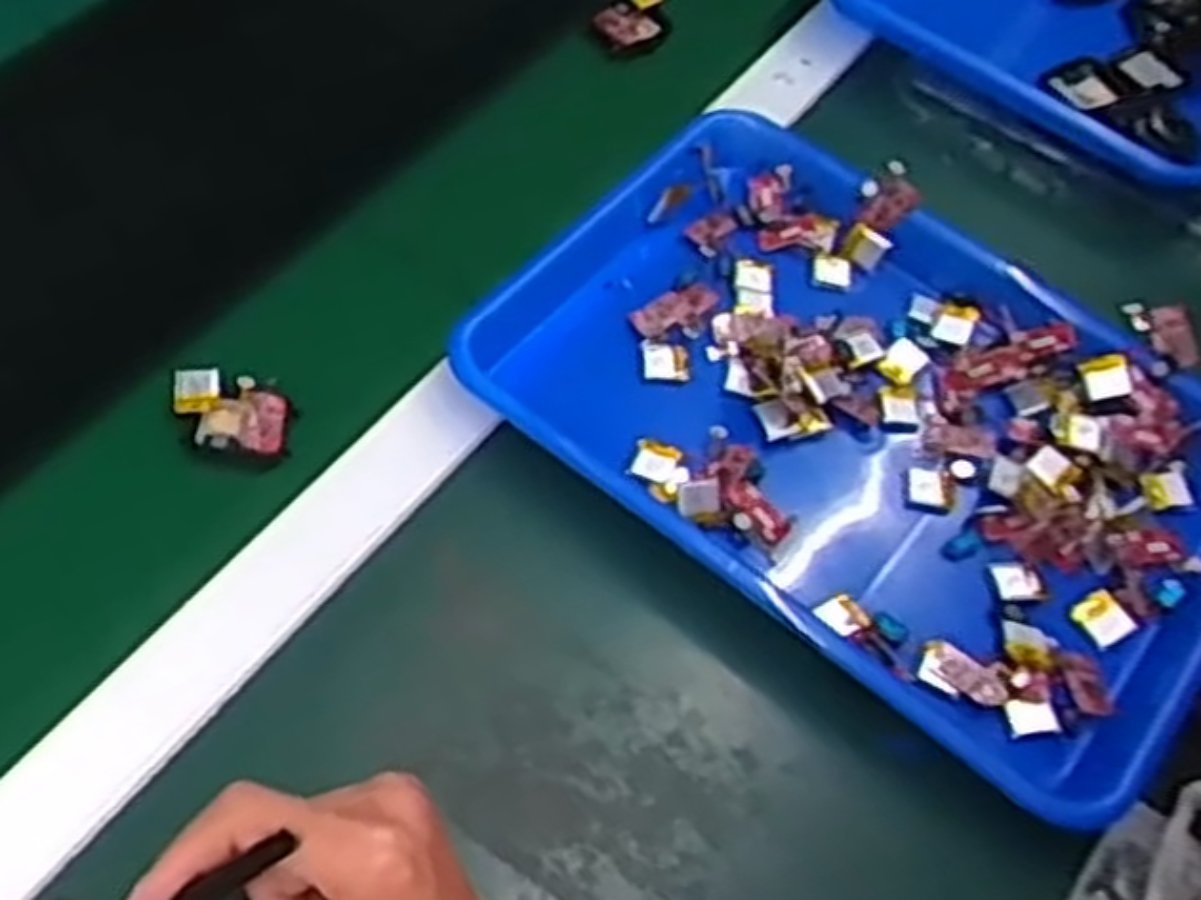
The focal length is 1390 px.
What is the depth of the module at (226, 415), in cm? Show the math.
Endpoints: (171, 401), (292, 427)
Actual size: about 5.5 cm
Apparent size = sqrt((292 - 171)^2 + (427 - 401)^2) = 124 px
Depth = focal length * actual size / apparent size = 1390 * 5.5 / 124 = 61.7 cm
